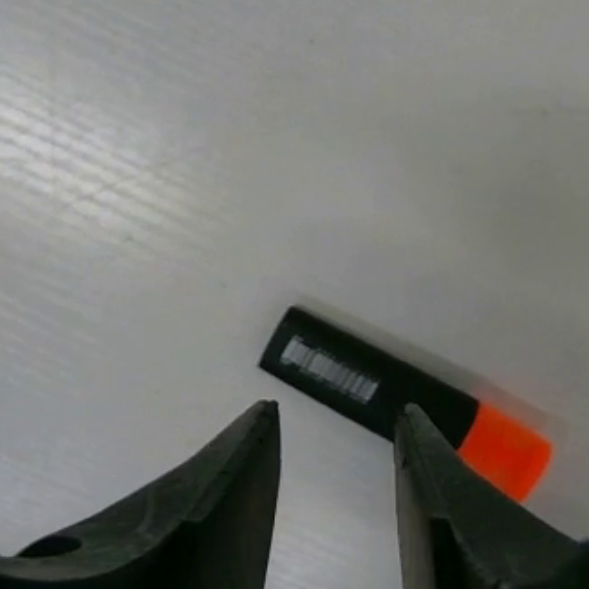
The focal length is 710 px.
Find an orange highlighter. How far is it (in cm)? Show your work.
Location: (324, 360)
Edge pixels: (272, 336), (542, 474)
Apparent span = sqrt((542 - 272)^2 + (474 - 336)^2) = 303 px
True span ≈ 10.6 cm
Depth = focal length * true span / apparent span = 710 * 10.6 / 303 = 24.8 cm
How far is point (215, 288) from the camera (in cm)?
23.6
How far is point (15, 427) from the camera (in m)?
0.239
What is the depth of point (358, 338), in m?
0.241
